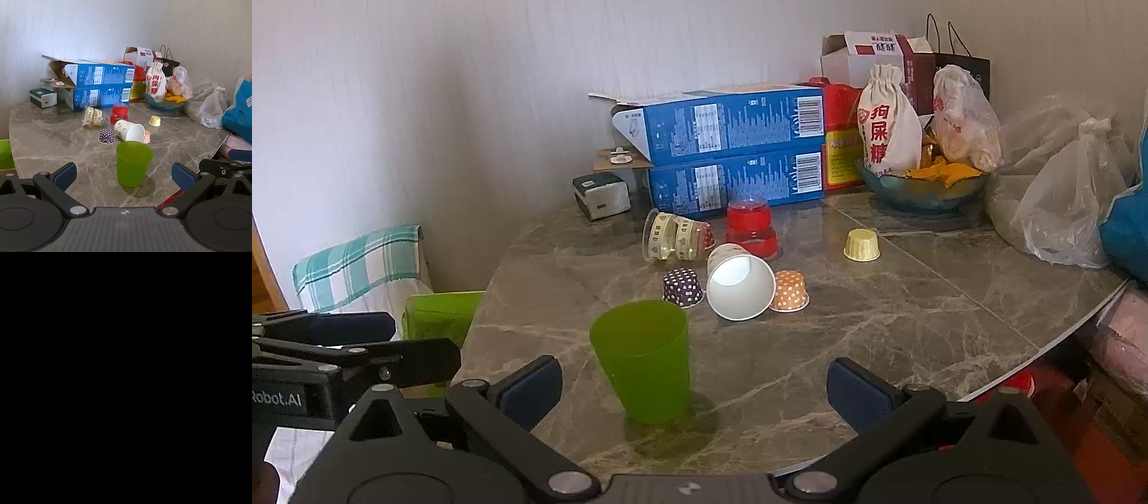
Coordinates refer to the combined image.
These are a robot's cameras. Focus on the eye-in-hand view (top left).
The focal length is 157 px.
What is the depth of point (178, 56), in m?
1.08
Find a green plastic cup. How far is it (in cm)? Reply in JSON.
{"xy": [133, 164], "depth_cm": 28.6}
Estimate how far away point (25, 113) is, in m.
0.58
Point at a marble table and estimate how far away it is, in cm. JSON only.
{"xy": [50, 139], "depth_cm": 44.4}
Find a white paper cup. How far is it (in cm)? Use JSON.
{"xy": [130, 131], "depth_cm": 43.8}
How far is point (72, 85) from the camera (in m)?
0.61
